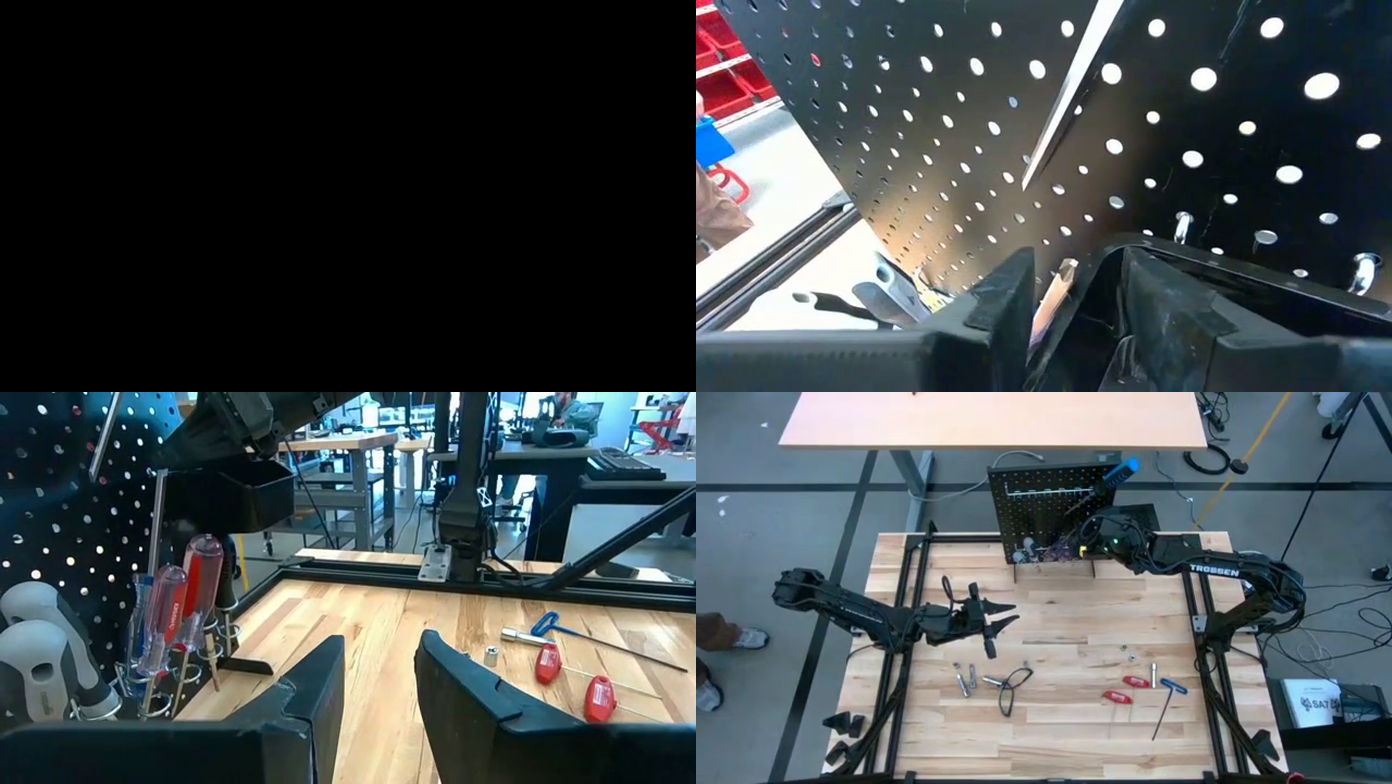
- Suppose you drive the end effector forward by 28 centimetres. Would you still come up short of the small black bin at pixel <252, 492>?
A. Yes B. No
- B.
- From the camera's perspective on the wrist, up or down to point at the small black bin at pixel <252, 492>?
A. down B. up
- B.
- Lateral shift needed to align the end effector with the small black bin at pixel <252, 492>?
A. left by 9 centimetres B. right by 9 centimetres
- A.
